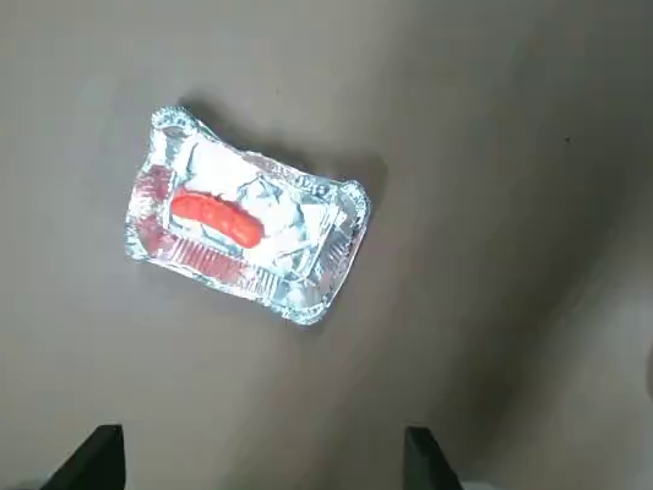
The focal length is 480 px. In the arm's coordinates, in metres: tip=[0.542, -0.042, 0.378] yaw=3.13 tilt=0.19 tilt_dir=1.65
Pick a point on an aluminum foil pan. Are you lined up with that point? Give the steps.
Aluminum foil pan: pixel (264, 230)
Spot straight below the gripper: (283, 221)
Error right in the picture ≈ -0.022 m
Error up in the picture ≈ -0.011 m
Picture right, in the arm's axes = (cos(yaw), sin(yaw)) = (cos(3.13), sin(3.13)) = (-1.000, 0.012)
Picture up, in the arm's axes = (-sin(yaw), cos(yaw)) = (-0.012, -1.000)
Move = error right × picture right + error up × picture up = -0.022 × (-1.000, 0.012) + (-0.011) × (-0.012, -1.000) = (0.022, 0.011) m
New position = tip + move = (0.542, -0.042) + (0.022, 0.011) = (0.564, -0.031) m
Length of the move = √(0.022² + 0.011²) = 0.025 m
Lined up (within 0.02 m)? 0.025 ≥ 0.02, so no
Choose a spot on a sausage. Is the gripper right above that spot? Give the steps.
Sausage: pixel (199, 206)
Spot straight below the gripper: (283, 221)
Error right in the picture ≈ -0.088 m
Error up in the picture ≈ 0.016 m
Picture right, in the arm's axes = (cos(yaw), sin(yaw)) = (cos(3.13), sin(3.13)) = (-1.000, 0.012)
Picture up, in the arm's axes = (-sin(yaw), cos(yaw)) = (-0.012, -1.000)
Move = error right × picture right + error up × picture up = -0.088 × (-1.000, 0.012) + 0.016 × (-0.012, -1.000) = (0.088, -0.017) m
New position = tip + move = (0.542, -0.042) + (0.088, -0.017) = (0.630, -0.059) m
Length of the move = √(0.088² + (-0.017)²) = 0.090 m
Lined up (within 0.02 m)? 0.090 ≥ 0.02, so no
